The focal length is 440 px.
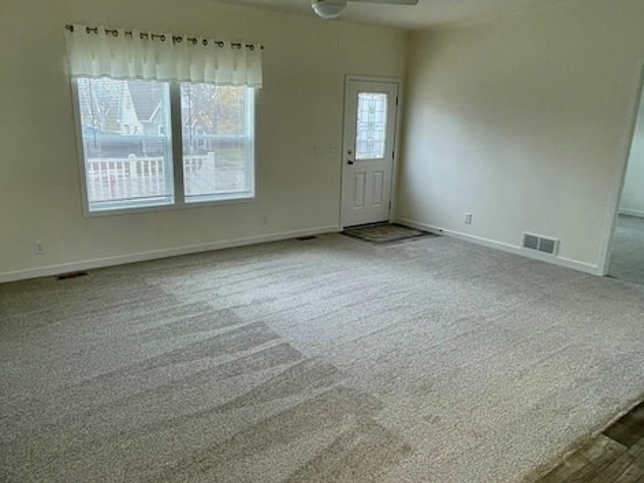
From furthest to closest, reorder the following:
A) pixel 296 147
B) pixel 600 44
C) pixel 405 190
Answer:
pixel 405 190
pixel 296 147
pixel 600 44

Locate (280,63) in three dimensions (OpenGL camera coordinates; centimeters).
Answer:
(-49, 205, -498)

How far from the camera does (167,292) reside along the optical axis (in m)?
3.76

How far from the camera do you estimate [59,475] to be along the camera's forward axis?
5.92 ft

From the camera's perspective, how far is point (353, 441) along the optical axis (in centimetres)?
213

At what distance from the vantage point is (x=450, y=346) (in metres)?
3.07

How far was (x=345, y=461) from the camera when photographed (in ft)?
6.57

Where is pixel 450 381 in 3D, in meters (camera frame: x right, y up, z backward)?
(0.74, -0.81, -2.68)

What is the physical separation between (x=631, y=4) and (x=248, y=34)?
359 centimetres

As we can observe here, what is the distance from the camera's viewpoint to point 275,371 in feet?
8.77

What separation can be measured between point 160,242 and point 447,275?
3.00 m

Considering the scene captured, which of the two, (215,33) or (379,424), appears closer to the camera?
(379,424)

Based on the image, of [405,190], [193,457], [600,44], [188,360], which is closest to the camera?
[193,457]

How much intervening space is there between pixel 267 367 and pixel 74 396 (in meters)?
1.09

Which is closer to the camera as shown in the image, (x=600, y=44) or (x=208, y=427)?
(x=208, y=427)

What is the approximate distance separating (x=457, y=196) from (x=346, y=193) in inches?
56.3

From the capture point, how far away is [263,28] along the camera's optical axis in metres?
4.75

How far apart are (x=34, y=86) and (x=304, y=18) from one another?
2.99 meters

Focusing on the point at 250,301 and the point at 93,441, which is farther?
the point at 250,301

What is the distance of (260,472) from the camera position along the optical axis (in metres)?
1.91

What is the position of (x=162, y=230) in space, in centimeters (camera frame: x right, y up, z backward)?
(-173, 12, -459)

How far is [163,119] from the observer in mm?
4359

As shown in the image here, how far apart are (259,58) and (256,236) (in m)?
2.04
